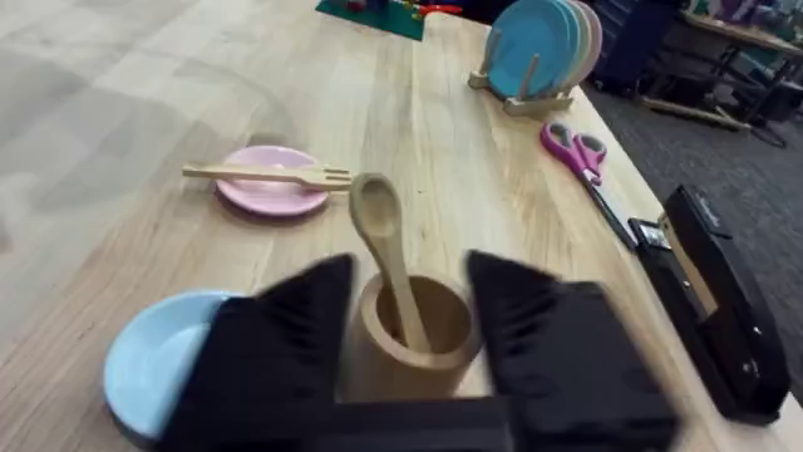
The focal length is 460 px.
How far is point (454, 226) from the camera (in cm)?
35.7
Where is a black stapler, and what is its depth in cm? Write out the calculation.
Position in the image: (709, 289)
Edges: (664, 210), (777, 419)
Size in the image = sqrt((777 - 664)^2 + (419 - 210)^2) = 238 px
Actual size: about 16.5 cm
Depth = focal length * actual size / size in the image = 460 * 16.5 / 238 = 31.9 cm
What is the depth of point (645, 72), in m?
3.577
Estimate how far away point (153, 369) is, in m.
0.209
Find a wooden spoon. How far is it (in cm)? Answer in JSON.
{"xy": [380, 245], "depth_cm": 21.5}
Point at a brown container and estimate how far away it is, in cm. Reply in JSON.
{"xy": [404, 377], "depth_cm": 19.0}
